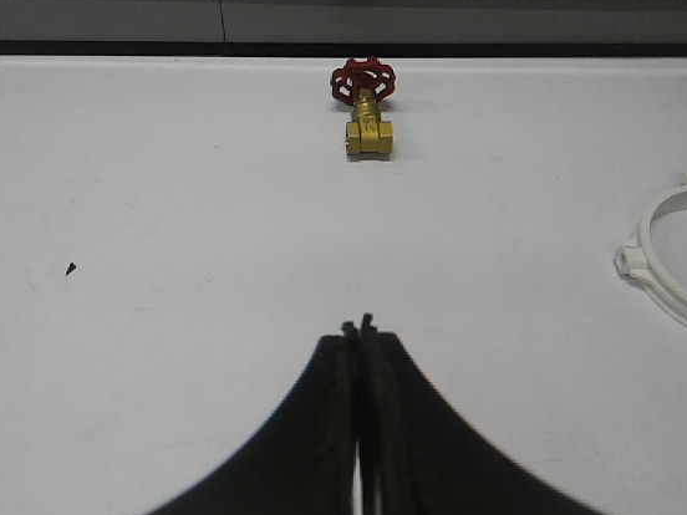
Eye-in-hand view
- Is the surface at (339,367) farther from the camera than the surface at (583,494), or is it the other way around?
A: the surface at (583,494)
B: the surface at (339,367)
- A
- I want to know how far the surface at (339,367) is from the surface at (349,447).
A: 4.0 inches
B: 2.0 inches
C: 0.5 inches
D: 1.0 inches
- D
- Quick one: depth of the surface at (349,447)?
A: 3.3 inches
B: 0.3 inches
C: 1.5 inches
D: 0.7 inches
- A
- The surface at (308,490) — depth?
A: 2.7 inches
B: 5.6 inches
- A
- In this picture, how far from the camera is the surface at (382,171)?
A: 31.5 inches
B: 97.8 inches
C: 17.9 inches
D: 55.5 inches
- C
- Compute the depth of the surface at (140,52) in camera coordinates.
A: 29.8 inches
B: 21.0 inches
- B
